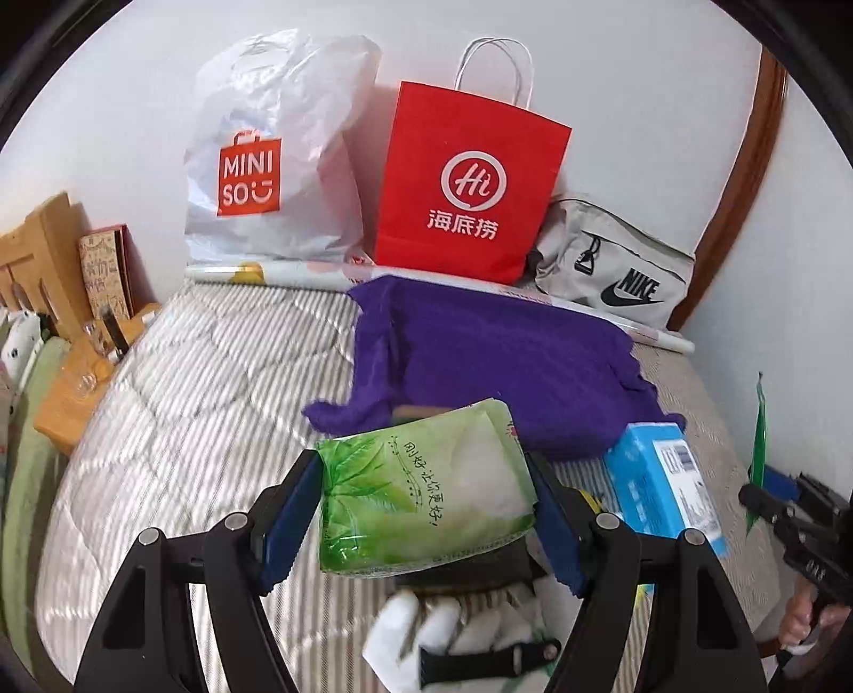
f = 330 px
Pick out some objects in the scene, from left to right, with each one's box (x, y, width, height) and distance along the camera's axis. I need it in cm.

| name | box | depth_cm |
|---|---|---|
| white plastic bag | [185, 29, 196, 233] | 28.7 |
| purple cloth | [304, 276, 381, 185] | 35.7 |
| white glove | [363, 585, 187, 108] | 17.2 |
| red paper bag | [375, 82, 196, 202] | 36.3 |
| white Nike bag | [535, 199, 160, 130] | 43.1 |
| blue box | [604, 423, 122, 133] | 21.0 |

